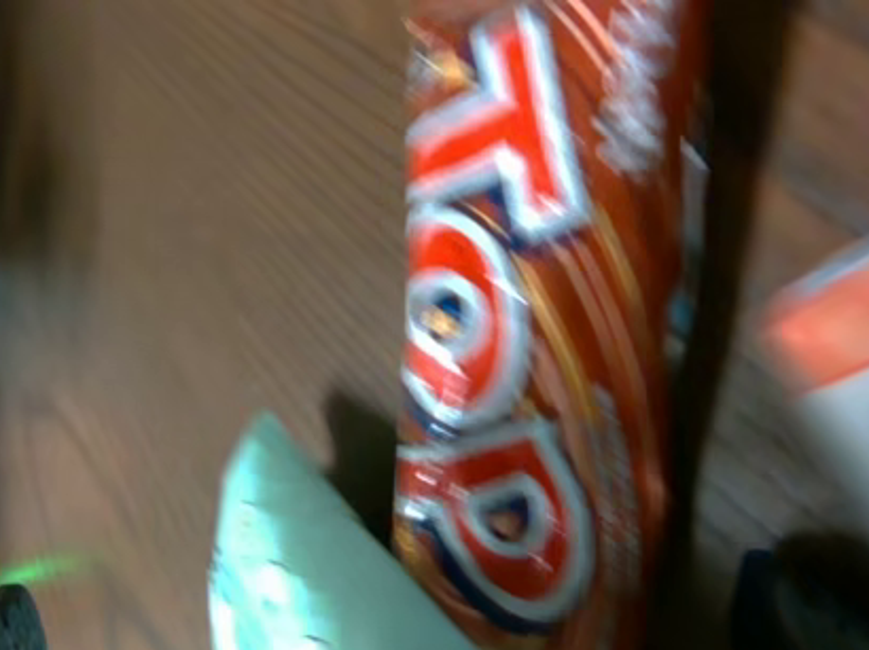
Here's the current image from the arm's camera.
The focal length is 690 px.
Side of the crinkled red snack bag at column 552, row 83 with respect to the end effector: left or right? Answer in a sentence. To grasp the crinkled red snack bag at column 552, row 83, the jaws have to slide right.
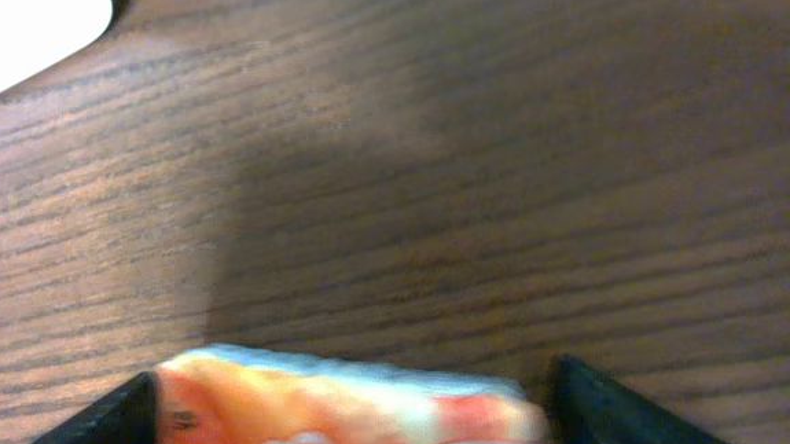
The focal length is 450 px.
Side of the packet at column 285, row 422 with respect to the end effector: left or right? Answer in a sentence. To grasp the packet at column 285, row 422, the jaws have to slide left.
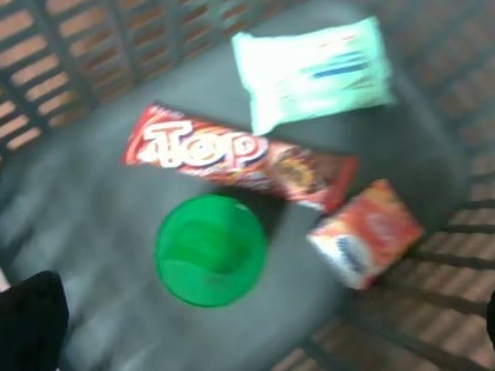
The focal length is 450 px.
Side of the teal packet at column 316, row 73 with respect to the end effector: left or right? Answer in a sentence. To grasp the teal packet at column 316, row 73, the jaws have to slide right.
